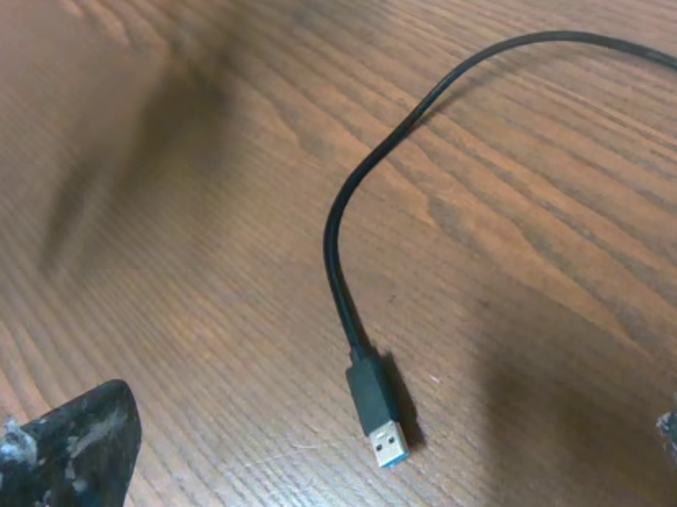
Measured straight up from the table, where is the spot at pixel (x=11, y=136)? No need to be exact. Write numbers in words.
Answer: Zero inches
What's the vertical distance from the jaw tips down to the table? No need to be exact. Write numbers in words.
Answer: Four inches
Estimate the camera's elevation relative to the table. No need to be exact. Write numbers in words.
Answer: Eight inches
